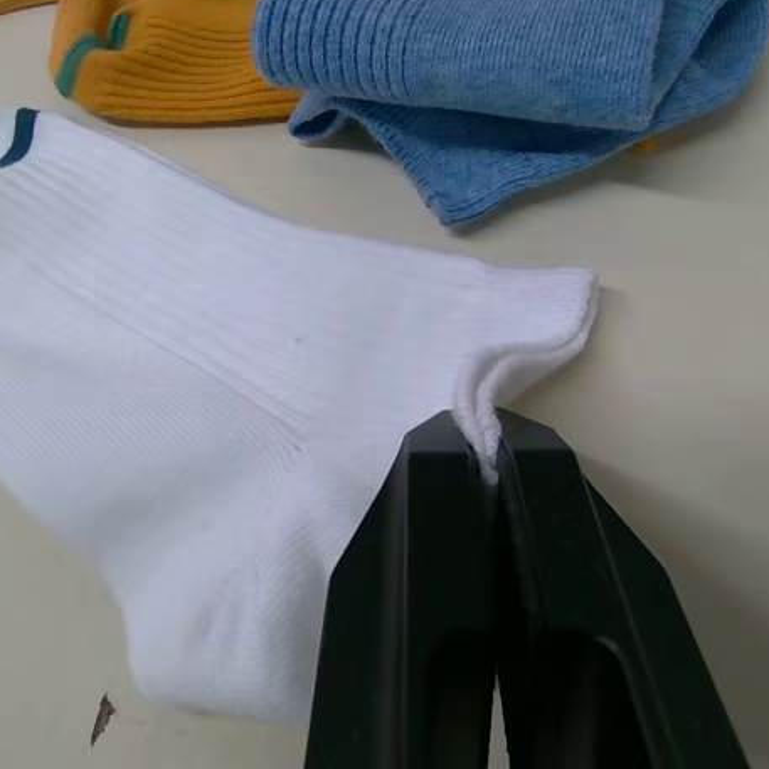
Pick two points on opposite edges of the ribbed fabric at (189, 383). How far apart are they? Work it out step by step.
Real span ≈ 8.9 cm
Endpoints: (123, 612), (242, 205)
Span in pixels = √((242 − 123)² + (612 − 205)²) = 424 px
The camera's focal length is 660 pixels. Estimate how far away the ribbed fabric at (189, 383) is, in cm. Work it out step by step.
Depth = focal length × real span / span in pixels = 660 × 8.9 / 424 = 13.9 cm
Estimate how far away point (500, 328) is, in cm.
11.7
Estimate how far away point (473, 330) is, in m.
0.119
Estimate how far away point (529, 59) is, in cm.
11.8
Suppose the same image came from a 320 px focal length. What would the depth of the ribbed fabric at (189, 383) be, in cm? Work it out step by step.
Depth = focal length × real span / span in pixels = 320 × 8.9 / 424 = 6.7 cm
